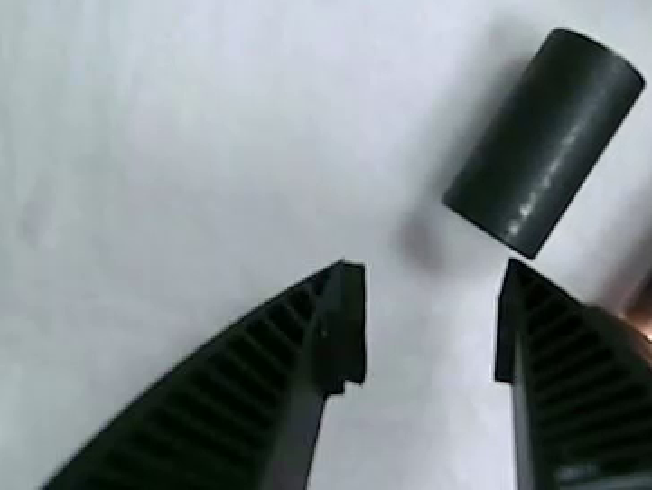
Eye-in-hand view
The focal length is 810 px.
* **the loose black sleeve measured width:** 0.018 m
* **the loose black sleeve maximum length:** 0.035 m
